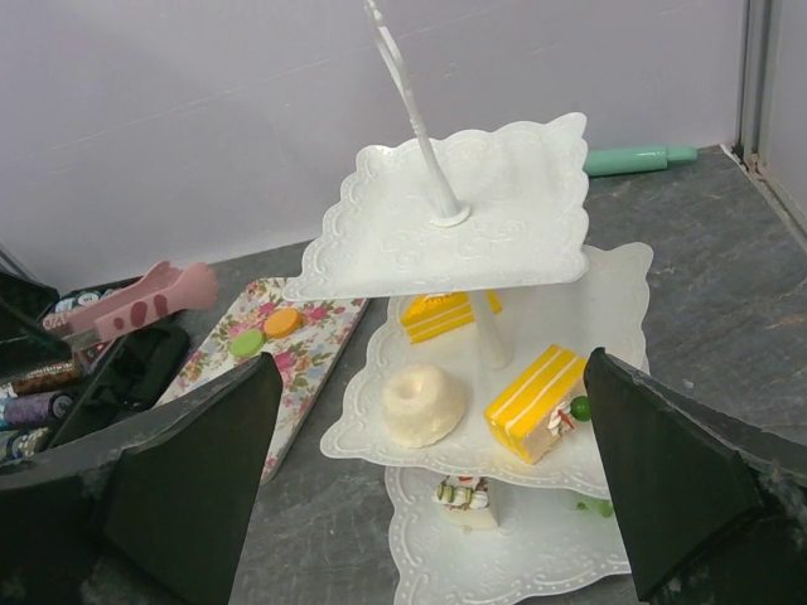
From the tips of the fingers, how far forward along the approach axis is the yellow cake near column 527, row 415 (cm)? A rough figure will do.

6 centimeters

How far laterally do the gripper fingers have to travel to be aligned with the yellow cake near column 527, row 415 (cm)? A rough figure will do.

right by 5 centimeters

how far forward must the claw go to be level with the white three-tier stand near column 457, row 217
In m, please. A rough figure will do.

0.14 meters

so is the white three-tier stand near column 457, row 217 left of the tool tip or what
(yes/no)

no

